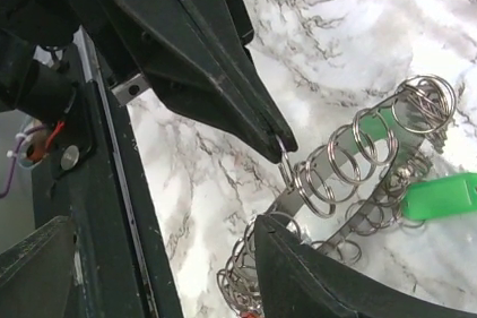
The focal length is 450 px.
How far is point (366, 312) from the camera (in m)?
0.068
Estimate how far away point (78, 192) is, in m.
0.479
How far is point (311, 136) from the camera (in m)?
0.325
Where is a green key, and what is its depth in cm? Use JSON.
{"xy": [462, 192], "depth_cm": 24.2}
